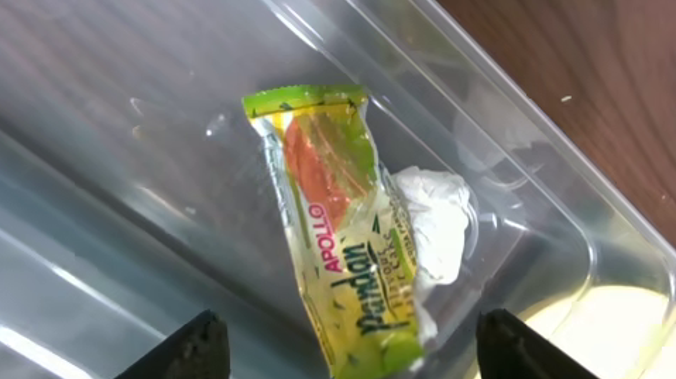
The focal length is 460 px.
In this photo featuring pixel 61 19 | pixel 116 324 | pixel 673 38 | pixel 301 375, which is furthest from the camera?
pixel 673 38

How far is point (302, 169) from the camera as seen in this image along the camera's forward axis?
0.647ft

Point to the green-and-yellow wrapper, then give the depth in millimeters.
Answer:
(339, 235), 201 millimeters

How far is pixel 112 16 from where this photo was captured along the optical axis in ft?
0.638

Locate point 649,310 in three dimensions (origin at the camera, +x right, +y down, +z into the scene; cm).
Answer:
(18.4, 7.1, 26.5)

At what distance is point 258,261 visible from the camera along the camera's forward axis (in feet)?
0.730

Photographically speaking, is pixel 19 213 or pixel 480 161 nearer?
pixel 19 213

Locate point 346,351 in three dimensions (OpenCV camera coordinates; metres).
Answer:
(0.004, 0.072, 0.206)

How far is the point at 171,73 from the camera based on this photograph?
20.3 centimetres

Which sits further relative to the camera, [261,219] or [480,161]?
[480,161]

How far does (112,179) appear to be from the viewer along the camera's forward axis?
20.4cm

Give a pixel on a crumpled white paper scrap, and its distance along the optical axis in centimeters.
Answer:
(438, 223), 21.0 centimeters

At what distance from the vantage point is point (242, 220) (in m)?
0.218

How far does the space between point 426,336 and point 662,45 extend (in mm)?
218

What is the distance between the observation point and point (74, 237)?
0.207 m

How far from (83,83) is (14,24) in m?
0.034

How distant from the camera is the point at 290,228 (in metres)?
0.201

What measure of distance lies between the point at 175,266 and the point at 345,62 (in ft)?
0.411

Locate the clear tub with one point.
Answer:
[106,86]

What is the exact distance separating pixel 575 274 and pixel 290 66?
7.77 inches
